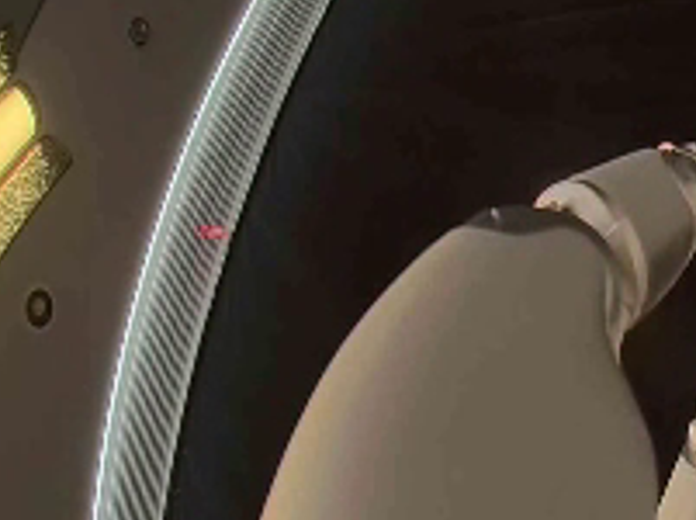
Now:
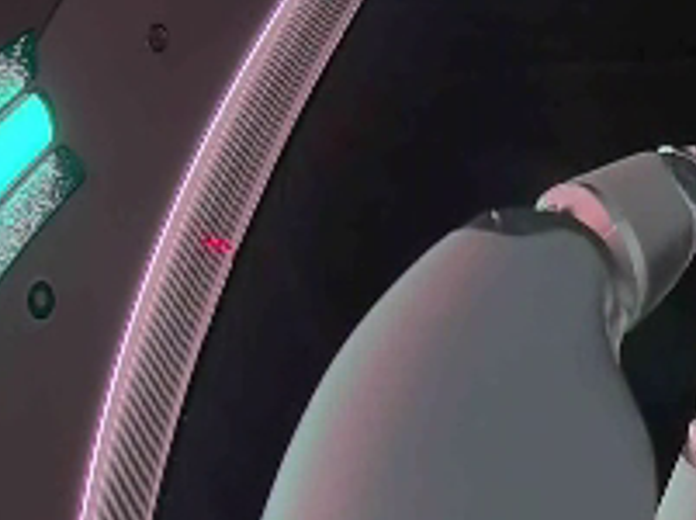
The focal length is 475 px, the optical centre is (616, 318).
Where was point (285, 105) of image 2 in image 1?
[272, 86]
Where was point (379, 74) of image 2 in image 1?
[364, 44]
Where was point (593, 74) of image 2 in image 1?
[580, 22]
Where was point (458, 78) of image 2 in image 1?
[444, 38]
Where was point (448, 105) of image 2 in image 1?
[435, 67]
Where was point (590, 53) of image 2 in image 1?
[576, 1]
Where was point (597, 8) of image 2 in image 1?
out of view
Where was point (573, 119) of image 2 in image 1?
[561, 68]
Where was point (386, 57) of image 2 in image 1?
[370, 26]
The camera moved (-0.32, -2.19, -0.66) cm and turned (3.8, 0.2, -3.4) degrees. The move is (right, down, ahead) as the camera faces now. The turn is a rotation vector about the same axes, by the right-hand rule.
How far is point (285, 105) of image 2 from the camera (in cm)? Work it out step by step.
In image 1: (272, 86)
Lens distortion: too large to triangulate
Depth by eye: about 114.1 cm
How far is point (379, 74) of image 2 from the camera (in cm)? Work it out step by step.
In image 1: (364, 44)
Lens distortion: too large to triangulate
Depth by eye: about 111.4 cm
